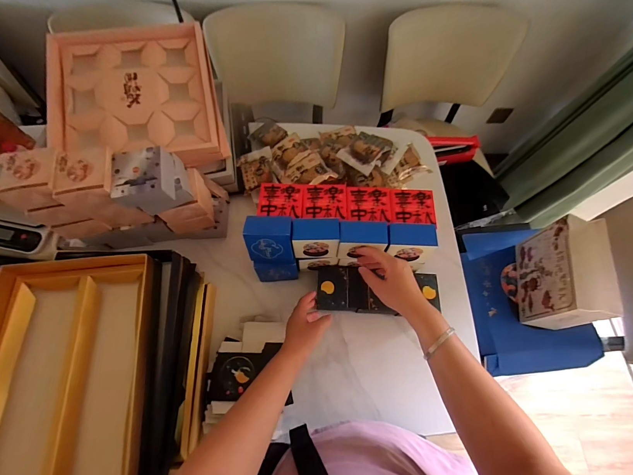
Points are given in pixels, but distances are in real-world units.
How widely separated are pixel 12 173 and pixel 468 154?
49.26 inches

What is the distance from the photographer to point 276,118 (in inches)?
49.03

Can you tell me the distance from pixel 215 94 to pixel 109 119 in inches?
8.95

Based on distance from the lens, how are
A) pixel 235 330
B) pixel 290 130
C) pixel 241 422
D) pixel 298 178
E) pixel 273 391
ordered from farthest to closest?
pixel 290 130 → pixel 298 178 → pixel 235 330 → pixel 273 391 → pixel 241 422

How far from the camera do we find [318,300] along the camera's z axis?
2.057 feet

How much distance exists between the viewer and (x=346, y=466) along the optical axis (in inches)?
14.37

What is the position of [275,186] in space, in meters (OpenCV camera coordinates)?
(-0.082, -0.103, 0.604)

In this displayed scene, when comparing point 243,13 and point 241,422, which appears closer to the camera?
point 241,422

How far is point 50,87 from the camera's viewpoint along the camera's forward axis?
24.64 inches

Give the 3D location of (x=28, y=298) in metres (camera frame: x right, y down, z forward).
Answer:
(-0.469, 0.100, 0.492)

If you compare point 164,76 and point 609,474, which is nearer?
point 164,76

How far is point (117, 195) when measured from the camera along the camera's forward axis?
0.492 m

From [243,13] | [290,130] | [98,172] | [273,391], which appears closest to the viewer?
[273,391]

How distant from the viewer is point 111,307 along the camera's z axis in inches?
20.50

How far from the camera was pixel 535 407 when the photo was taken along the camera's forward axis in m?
1.231

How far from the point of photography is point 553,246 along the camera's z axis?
81.4 centimetres

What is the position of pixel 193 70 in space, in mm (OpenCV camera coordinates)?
(-286, -387, 701)

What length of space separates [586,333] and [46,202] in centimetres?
129.5

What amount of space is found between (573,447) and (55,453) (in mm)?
1571

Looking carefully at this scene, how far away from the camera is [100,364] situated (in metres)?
0.489

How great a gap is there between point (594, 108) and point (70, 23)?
5.527 ft

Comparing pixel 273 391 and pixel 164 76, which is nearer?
pixel 273 391

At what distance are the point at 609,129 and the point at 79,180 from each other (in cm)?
149.2
